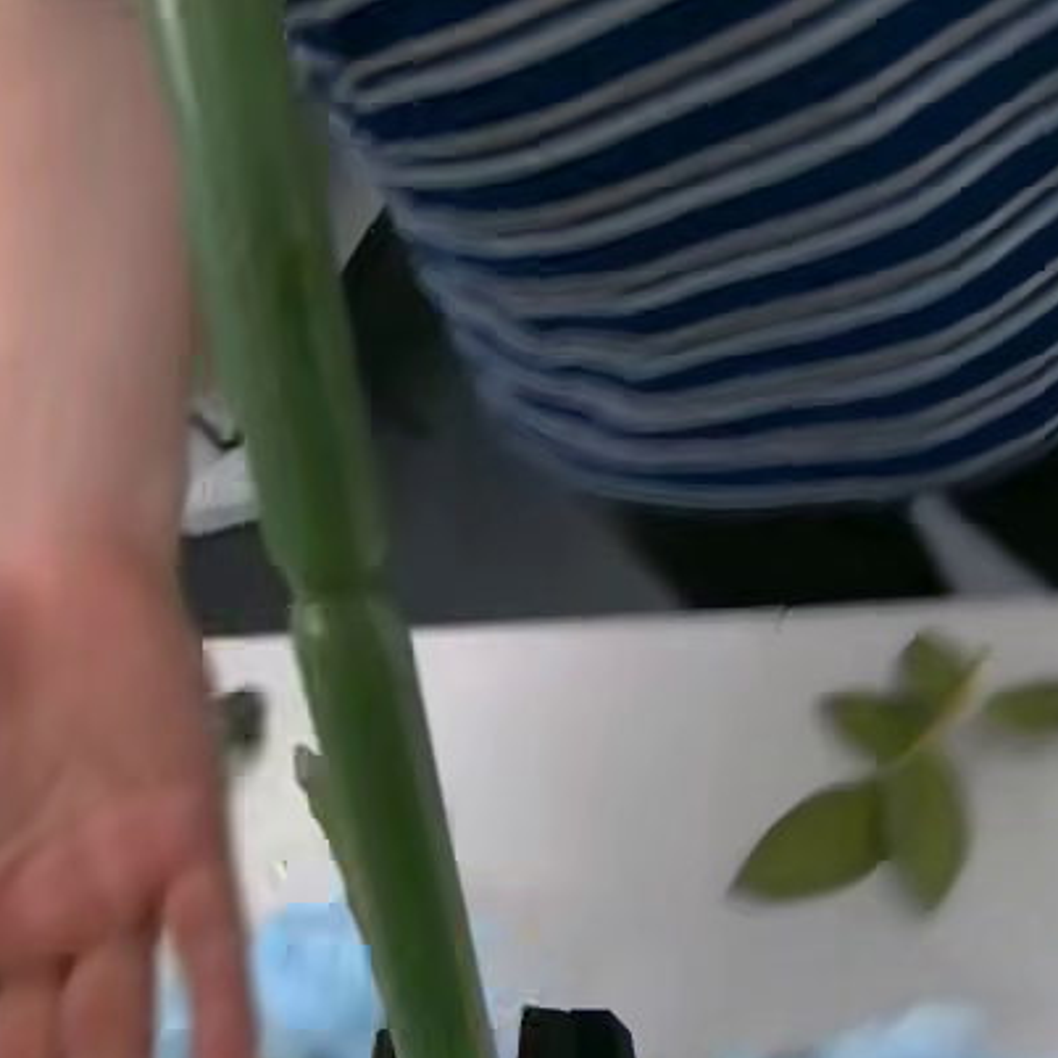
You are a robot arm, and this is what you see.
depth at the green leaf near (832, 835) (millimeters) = 424
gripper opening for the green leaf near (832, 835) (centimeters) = 3.8
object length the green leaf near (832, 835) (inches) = 2.2
